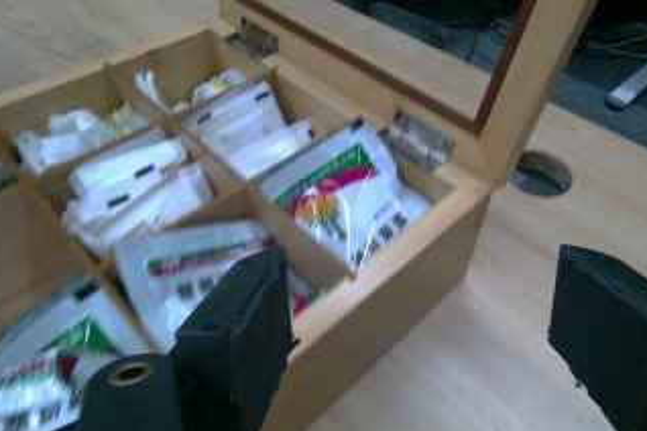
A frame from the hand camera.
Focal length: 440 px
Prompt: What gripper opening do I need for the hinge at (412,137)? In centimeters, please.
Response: Approximately 1.8 cm

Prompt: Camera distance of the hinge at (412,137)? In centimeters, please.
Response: Approximately 22.5 cm

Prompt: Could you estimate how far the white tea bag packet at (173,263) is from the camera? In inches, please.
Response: Approximately 6.9 in

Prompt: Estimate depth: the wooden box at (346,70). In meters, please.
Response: Approximately 0.241 m

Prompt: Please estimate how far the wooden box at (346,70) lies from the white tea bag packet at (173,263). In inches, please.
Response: Approximately 5.4 in

